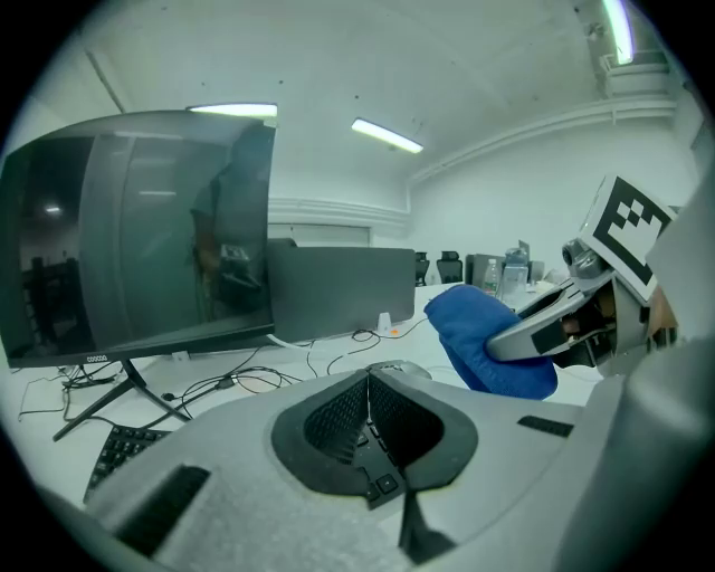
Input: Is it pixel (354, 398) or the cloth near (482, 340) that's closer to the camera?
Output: pixel (354, 398)
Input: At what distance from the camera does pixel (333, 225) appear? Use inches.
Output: 136.6
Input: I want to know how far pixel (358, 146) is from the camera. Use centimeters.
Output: 268.3
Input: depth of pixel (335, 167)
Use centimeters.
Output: 287.0
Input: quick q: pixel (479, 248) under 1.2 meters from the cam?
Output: no
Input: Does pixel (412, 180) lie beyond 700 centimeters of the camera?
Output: no
